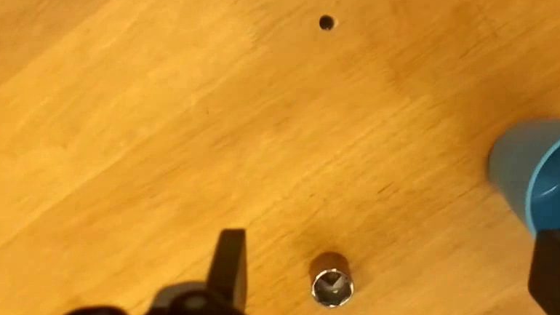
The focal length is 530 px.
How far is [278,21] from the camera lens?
32.6 centimetres

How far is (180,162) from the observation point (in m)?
0.346

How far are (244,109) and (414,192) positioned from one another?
122 millimetres

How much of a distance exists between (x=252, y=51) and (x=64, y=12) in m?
0.114

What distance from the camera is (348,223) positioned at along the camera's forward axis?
35.1cm

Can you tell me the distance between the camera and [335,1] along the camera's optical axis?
32.2 cm

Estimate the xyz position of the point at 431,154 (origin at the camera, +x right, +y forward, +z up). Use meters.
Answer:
(0.097, 0.340, 0.002)

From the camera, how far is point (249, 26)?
0.327 m

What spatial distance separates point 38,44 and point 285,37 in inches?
5.88

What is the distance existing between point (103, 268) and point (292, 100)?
17.2cm

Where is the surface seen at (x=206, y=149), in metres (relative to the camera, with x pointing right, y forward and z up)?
(-0.047, 0.344, 0.005)

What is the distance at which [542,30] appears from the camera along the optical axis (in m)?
0.322

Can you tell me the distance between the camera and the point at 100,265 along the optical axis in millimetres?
363

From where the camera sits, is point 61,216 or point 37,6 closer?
point 37,6

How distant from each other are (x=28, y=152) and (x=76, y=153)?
0.099 ft

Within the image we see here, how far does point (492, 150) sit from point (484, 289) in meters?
0.098

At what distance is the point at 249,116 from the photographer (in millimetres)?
338

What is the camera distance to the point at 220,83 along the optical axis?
0.335 m

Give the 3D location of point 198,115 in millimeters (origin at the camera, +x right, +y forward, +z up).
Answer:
(-51, 339, 26)

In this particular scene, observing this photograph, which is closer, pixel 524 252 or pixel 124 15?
pixel 124 15

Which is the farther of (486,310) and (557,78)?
(486,310)
